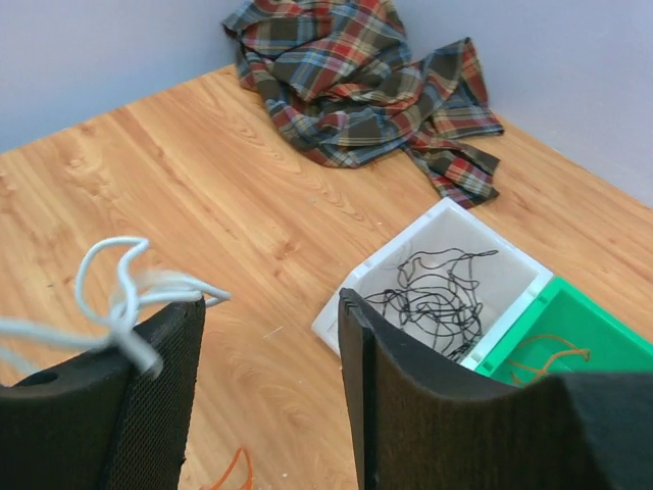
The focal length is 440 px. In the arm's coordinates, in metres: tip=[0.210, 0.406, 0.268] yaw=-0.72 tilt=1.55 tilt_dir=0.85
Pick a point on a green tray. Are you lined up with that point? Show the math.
Green tray: pixel (565, 326)
Spot straight below the gripper: (255, 470)
Error right in the picture ≈ 0.272 m
Error up in the picture ≈ 0.111 m
Picture right, in the arm's axes = (cos(yaw), sin(yaw)) = (cos(-0.72), sin(-0.72)) = (0.752, -0.659)
Picture up, in the arm's axes = (-sin(yaw), cos(yaw)) = (0.659, 0.752)
Move = error right · picture right + error up · picture up = 0.272 · (0.752, -0.659) + 0.111 · (0.659, 0.752) = (0.278, -0.096) m
New position = tip + move = (0.210, 0.406) + (0.278, -0.096) = (0.488, 0.310) m
Length of the move = √(0.278² + (-0.096)²) = 0.294 m
Lined up (within 0.02 m)? 0.294 ≥ 0.02, so no
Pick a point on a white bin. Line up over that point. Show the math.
White bin: pixel (511, 276)
Spot straight below the gripper: (255, 470)
Error right in the picture ≈ 0.228 m
Error up in the picture ≈ 0.153 m
Picture right, in the arm's axes = (cos(yaw), sin(yaw)) = (cos(-0.72), sin(-0.72)) = (0.752, -0.659)
Picture up, in the arm's axes = (-sin(yaw), cos(yaw)) = (0.659, 0.752)
Move = error right · picture right + error up · picture up = 0.228 · (0.752, -0.659) + 0.153 · (0.659, 0.752) = (0.272, -0.035) m
New position = tip + move = (0.210, 0.406) + (0.272, -0.035) = (0.482, 0.371) m
Length of the move = √(0.272² + (-0.035)²) = 0.274 m
Lined up to begin with (within 0.02 m)? 0.274 ≥ 0.02, so no
